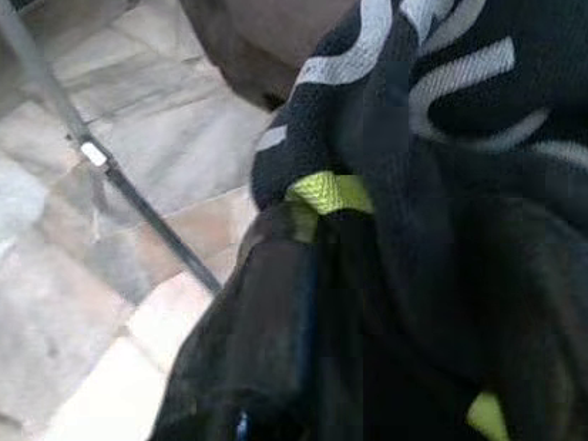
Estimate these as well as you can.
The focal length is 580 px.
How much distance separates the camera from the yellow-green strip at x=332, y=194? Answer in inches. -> Roughly 3.4in.
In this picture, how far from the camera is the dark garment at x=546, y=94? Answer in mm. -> Roughly 100mm.
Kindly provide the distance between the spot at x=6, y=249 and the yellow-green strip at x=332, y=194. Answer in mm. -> Roughly 1175mm.
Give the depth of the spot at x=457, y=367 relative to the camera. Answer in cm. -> Roughly 8.7cm.
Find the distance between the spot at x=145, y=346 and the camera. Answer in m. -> Roughly 0.948m.
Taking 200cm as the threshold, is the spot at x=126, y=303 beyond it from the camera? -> No.
